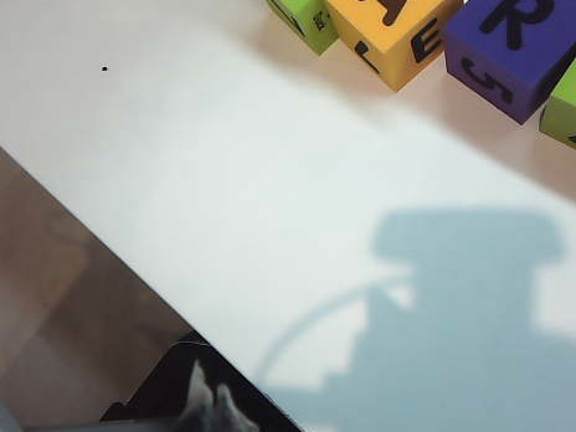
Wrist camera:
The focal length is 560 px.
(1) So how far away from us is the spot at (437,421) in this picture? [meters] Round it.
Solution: 0.29m
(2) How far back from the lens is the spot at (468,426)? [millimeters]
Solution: 282mm
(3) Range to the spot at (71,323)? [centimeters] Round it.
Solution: 138cm
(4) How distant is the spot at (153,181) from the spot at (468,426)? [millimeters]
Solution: 227mm
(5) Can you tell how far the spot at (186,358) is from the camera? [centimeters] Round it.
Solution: 120cm
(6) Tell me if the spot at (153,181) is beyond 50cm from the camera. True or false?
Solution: False
